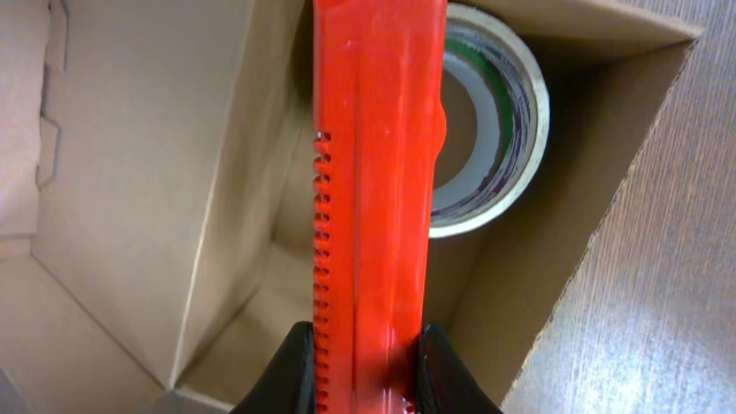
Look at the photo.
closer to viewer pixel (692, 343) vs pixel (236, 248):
pixel (236, 248)
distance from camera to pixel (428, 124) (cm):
6.9
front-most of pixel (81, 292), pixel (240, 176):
pixel (240, 176)
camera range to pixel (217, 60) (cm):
12.8
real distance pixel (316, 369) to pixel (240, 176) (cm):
10.3
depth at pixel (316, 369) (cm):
8.3
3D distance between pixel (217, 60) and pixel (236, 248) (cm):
9.3
